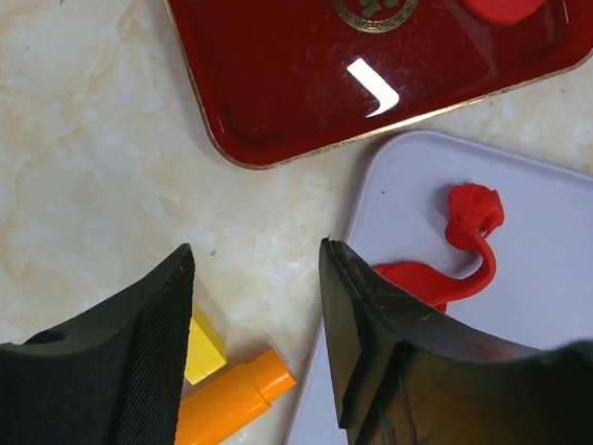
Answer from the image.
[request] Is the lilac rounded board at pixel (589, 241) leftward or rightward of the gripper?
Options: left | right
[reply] right
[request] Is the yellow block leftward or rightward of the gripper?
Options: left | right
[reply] left
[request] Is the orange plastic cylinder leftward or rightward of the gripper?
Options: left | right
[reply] left
